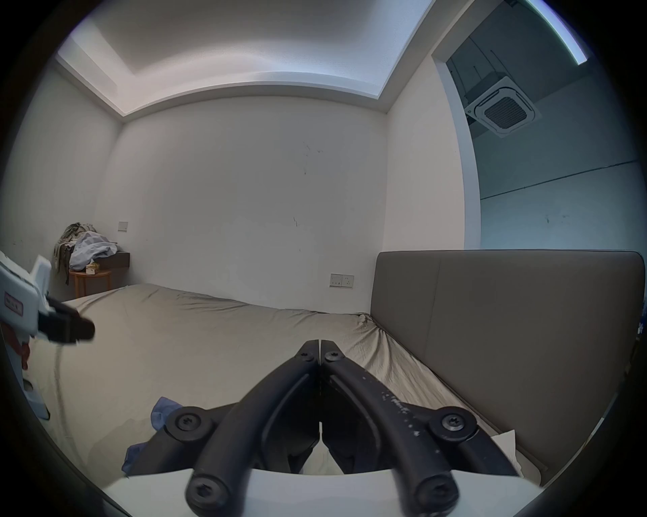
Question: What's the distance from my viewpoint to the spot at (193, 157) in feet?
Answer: 4.1

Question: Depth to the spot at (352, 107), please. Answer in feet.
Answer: 4.6

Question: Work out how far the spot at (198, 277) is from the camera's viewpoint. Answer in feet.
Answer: 4.3

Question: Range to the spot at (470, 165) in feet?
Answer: 2.0

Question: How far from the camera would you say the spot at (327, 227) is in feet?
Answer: 4.6

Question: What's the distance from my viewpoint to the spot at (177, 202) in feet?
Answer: 4.1

